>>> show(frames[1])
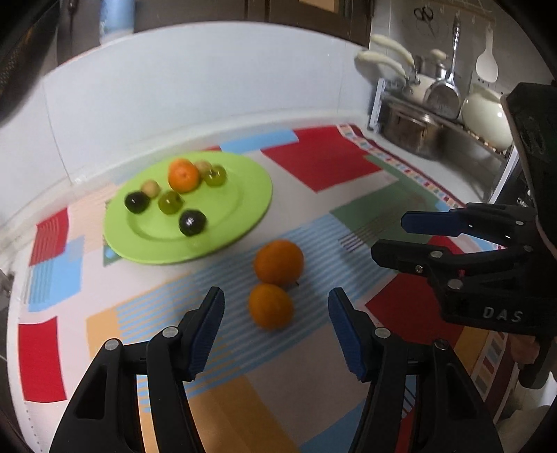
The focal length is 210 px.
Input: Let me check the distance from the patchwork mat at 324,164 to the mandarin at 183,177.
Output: Around 21.5 cm
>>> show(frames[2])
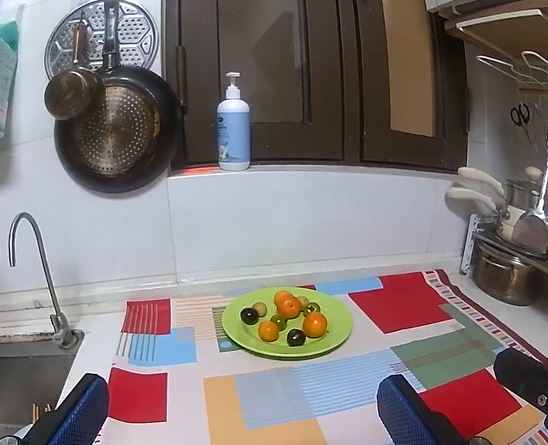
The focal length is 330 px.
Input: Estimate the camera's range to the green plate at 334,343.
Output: Around 44.5 cm
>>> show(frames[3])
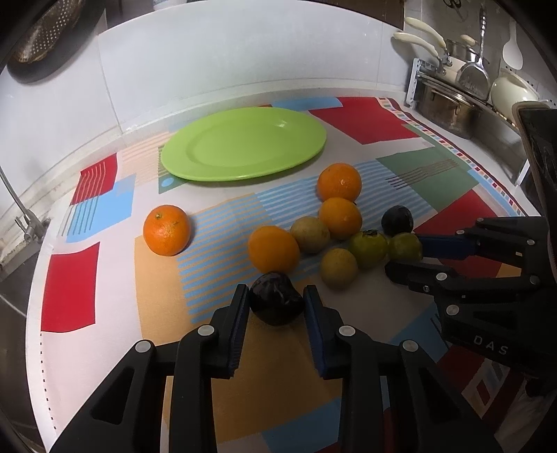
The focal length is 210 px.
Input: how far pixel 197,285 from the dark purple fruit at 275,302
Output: Around 6.6 cm
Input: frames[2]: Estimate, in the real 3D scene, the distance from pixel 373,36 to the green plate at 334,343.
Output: Around 64.3 cm
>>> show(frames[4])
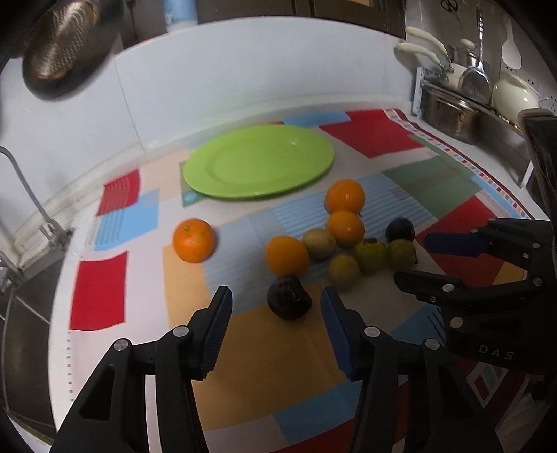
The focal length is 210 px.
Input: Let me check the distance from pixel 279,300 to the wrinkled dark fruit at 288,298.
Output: Around 0.7 cm
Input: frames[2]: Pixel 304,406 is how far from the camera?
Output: Around 34.0 cm
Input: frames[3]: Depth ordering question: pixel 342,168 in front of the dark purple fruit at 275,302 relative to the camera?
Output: No
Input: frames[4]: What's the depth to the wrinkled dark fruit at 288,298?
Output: Around 13.3 cm
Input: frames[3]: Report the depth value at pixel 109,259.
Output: Around 15.4 cm
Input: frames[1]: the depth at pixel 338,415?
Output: Around 10.1 cm
